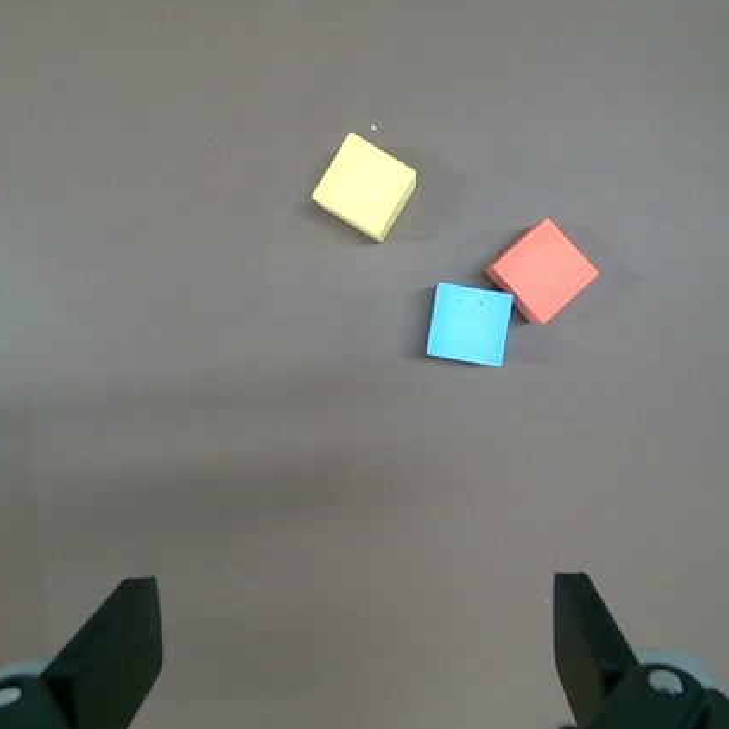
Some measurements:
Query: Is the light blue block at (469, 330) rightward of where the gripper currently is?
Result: Yes.
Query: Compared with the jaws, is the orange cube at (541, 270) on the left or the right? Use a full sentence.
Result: Relative to the gripper, the orange cube at (541, 270) is on the right.
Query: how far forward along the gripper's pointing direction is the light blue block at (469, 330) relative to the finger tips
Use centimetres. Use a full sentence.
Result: Only counting the approach direction, the light blue block at (469, 330) is forward of the fingertip plane by 37.5 centimetres.
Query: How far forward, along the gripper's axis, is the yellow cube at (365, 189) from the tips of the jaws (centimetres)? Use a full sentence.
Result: Only counting the approach direction, the yellow cube at (365, 189) is forward of the fingertip plane by 38.1 centimetres.
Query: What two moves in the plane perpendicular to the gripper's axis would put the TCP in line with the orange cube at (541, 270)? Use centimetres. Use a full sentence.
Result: In gripper coordinates, pointing the fingers straight at the orange cube at (541, 270) calls for a shift of 12.5 centimetres to the right and 7.4 centimetres up.
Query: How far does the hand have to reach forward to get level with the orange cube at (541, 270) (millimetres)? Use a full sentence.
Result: In the gripper's forward direction, the gap from the tips to the orange cube at (541, 270) measures 375 millimetres.
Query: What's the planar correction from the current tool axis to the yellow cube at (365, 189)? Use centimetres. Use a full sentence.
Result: To center the yellow cube at (365, 189) on the tool axis, the gripper moves 1.4 centimetres to the left and 13.8 centimetres up.
